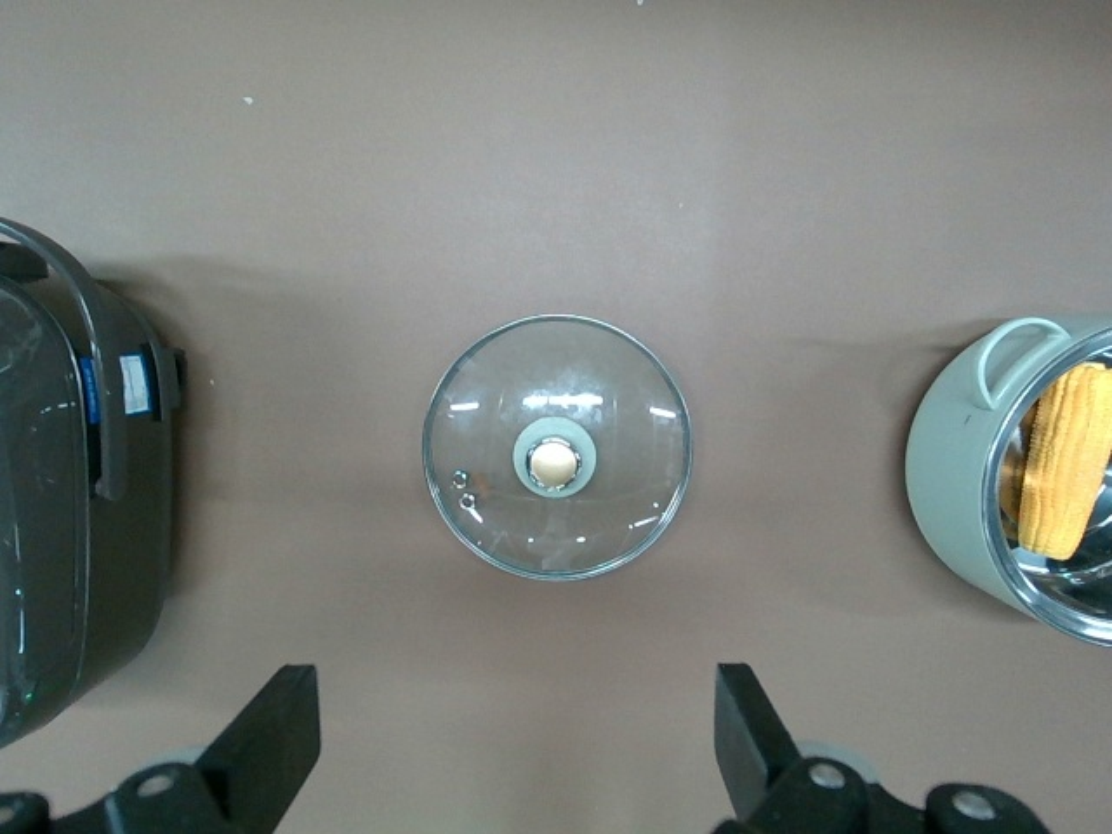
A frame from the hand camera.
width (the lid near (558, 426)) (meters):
0.237
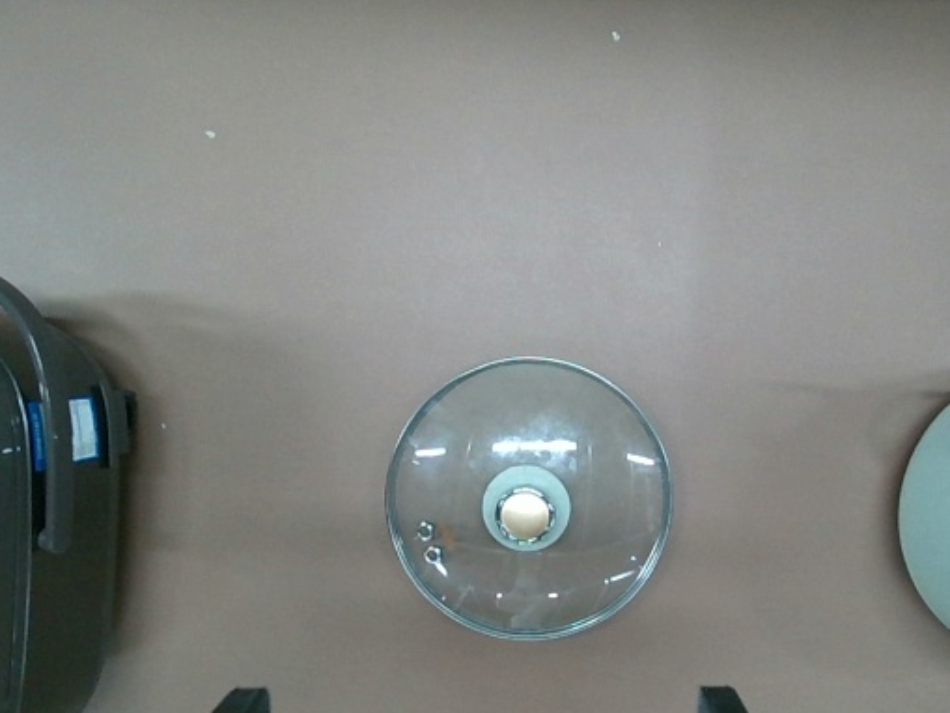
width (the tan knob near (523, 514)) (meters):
0.039
